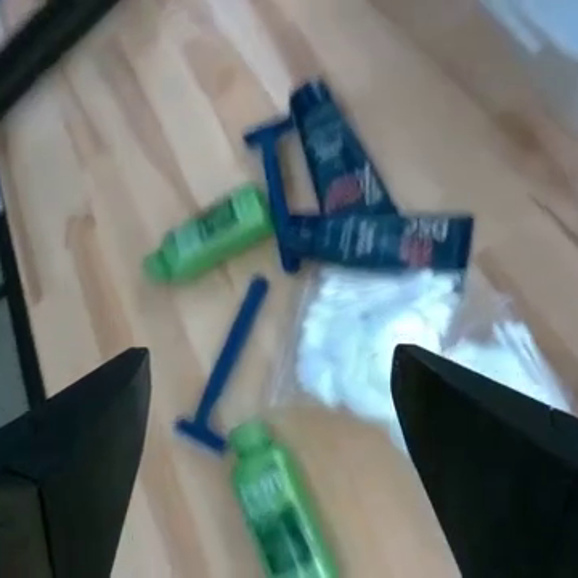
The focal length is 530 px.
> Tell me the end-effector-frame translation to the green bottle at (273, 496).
0.011 m right / 0.148 m down / 0.127 m forward
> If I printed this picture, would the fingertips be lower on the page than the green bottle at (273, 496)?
nope
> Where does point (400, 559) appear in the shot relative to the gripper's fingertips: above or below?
below
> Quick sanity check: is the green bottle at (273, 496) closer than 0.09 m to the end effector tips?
nope
